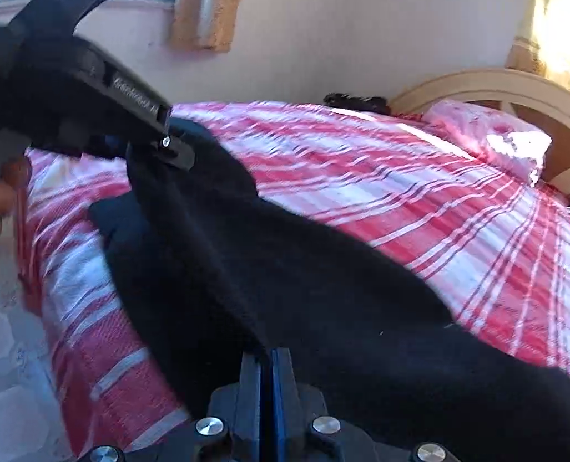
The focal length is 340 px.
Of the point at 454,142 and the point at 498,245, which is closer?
the point at 498,245

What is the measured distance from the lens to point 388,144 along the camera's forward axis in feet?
2.489

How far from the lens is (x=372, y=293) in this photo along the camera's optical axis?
206 mm

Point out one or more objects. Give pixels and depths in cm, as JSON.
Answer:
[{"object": "red plaid bedspread", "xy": [451, 214], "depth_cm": 44.5}]

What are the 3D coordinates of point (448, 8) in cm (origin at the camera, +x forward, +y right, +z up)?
(152.7, 98.2, 134.0)

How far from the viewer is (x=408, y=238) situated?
0.346 m

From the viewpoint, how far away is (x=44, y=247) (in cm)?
21.6

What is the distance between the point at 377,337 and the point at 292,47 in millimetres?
1980

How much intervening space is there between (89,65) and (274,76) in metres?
1.901

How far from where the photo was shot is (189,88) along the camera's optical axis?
4.946 feet

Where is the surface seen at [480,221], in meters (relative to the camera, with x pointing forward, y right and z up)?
(0.465, 0.302, 0.022)

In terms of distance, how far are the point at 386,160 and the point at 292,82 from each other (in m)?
1.549

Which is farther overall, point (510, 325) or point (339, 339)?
point (510, 325)

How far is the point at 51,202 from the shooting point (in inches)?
10.16

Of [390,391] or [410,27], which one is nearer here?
[390,391]

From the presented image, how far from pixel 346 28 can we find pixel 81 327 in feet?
7.780

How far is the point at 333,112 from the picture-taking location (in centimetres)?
97.2

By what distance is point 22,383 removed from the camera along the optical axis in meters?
0.625
